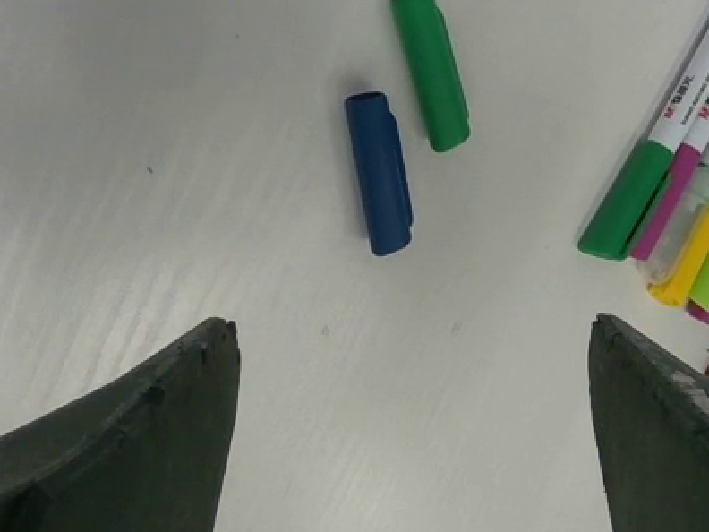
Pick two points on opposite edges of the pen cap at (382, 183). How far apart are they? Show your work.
Physical size ~ 4.2 cm
Edge pixels: (367, 92), (394, 251)
Apparent size = sqrt((394 - 367)**2 + (251 - 92)**2) = 161 px
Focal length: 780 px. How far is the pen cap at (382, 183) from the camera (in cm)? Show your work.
Depth = focal length * physical size / apparent size = 780 * 4.2 / 161 = 20.3 cm
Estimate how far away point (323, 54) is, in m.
0.19
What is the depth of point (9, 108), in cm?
16.1
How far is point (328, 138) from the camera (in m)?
0.20
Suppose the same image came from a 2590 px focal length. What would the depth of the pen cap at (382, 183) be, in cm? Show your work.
Depth = focal length * physical size / apparent size = 2590 * 4.2 / 161 = 67.6 cm
